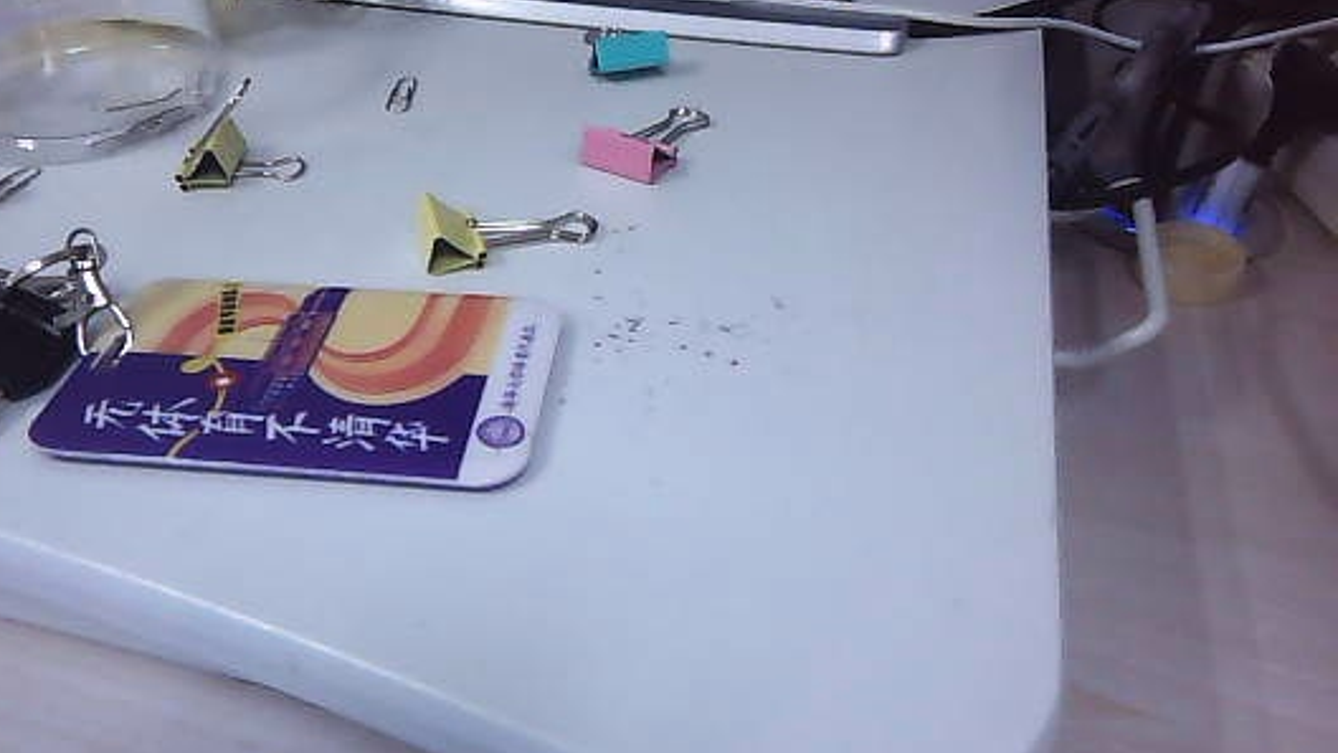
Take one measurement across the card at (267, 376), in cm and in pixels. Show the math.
Physical span ≈ 11.1 cm
Edges: (75, 361), (542, 398)
Span in the image = √((542 − 75)² + (398 − 361)²) = 468 px
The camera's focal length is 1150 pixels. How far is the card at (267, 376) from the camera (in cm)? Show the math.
Distance from the camera = focal length × physical span ÷ span in the image = 1150 × 11.1 ÷ 468 = 27.3 cm
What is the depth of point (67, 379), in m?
0.27
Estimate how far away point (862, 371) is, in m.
0.27
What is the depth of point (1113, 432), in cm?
33.6
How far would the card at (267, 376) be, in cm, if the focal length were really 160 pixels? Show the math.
Distance from the camera = focal length × physical span ÷ span in the image = 160 × 11.1 ÷ 468 = 3.8 cm
